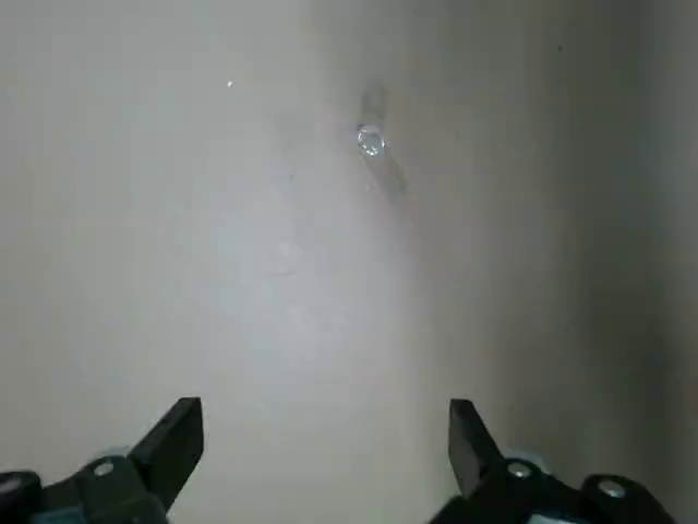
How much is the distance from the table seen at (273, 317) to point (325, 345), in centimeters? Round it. Looks like 7 cm.
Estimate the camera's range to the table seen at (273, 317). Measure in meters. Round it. Looks like 0.50 m.
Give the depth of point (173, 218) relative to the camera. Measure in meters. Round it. Roughly 0.47 m.
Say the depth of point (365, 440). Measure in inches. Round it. Depth: 22 in.
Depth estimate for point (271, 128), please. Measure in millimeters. About 443 mm.
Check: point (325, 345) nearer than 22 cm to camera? no
